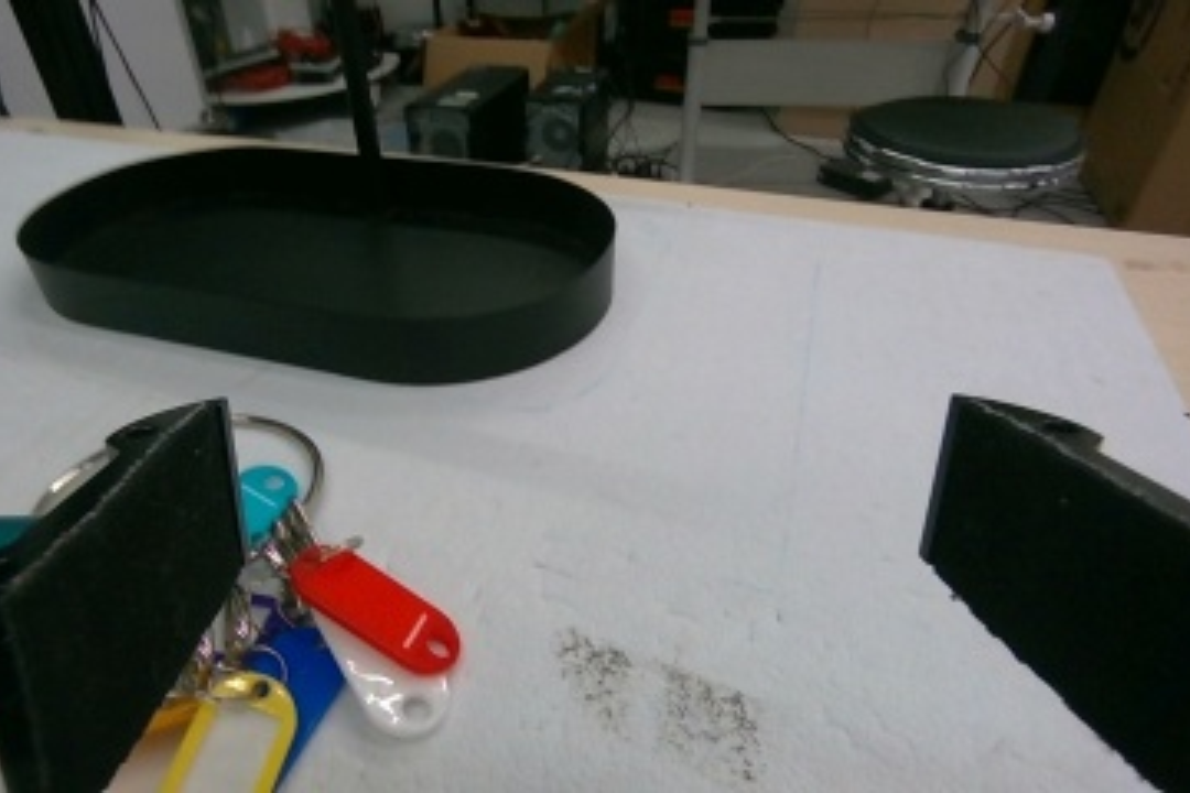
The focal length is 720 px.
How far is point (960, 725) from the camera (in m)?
0.16
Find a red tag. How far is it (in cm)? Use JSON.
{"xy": [342, 586], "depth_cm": 18.1}
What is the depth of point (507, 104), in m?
1.82
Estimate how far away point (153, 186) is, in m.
0.42
